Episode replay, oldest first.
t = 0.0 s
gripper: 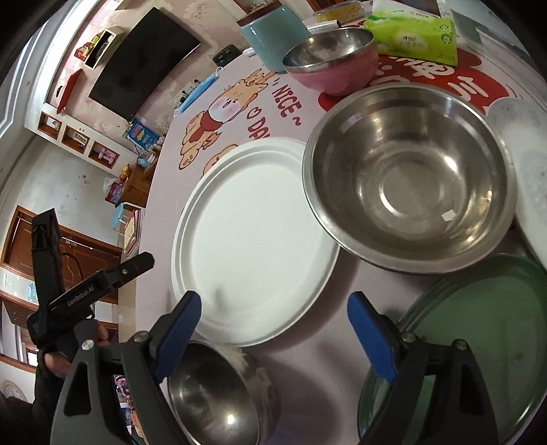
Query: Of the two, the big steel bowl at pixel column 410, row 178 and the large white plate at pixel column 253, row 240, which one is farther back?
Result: The large white plate.
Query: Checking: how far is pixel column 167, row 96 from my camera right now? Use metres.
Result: Approximately 1.508 meters.
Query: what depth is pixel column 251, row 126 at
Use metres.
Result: Approximately 0.293 meters.
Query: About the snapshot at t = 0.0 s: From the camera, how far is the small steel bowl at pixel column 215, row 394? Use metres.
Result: Approximately 0.148 meters.
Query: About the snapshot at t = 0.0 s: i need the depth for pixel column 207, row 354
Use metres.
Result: Approximately 0.147 meters.
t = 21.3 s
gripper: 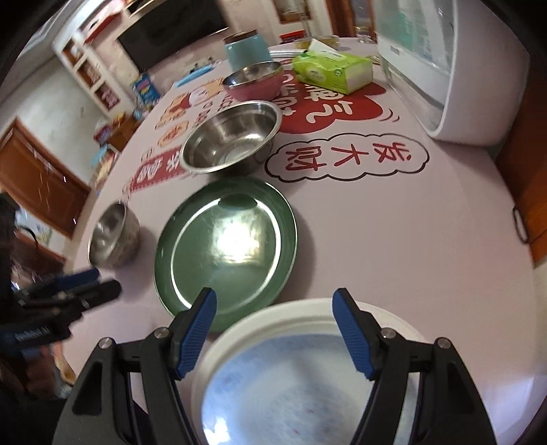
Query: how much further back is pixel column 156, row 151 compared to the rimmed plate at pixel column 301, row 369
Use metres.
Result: Approximately 0.248 meters.
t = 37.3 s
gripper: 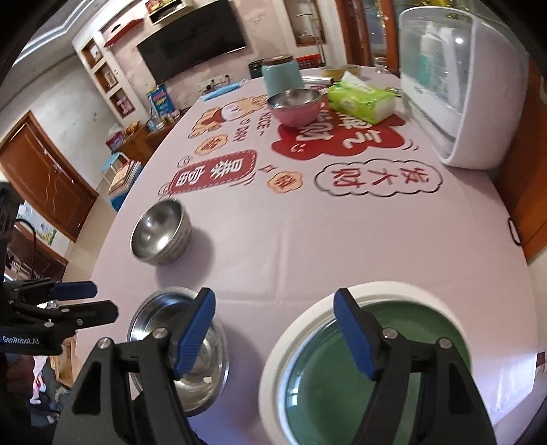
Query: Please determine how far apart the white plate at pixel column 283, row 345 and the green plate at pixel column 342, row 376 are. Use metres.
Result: Approximately 0.066 meters.
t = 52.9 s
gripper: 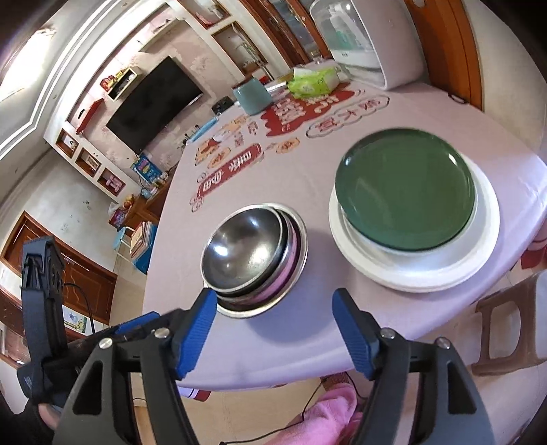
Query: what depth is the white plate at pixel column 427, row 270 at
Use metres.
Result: Approximately 0.158 meters.
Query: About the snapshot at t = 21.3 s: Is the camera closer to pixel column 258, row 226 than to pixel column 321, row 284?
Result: Nope.
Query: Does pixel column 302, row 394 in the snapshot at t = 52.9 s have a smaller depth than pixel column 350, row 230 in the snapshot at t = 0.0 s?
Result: Nope.
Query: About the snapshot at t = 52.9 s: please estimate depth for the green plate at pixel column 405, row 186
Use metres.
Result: Approximately 0.197 meters.
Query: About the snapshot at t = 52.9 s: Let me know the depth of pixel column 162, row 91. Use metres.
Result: Approximately 1.564 meters.
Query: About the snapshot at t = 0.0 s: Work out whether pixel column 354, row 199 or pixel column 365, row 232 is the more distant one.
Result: Pixel column 354, row 199.
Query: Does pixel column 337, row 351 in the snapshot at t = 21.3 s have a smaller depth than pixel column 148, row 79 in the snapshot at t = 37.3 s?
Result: Yep.
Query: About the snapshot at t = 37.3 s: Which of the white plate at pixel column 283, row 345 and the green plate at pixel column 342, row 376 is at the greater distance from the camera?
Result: The white plate.
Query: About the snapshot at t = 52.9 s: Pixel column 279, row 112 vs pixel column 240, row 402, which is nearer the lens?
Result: Pixel column 279, row 112.
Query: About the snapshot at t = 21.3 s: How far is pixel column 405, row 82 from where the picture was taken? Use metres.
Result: Approximately 0.203 meters.
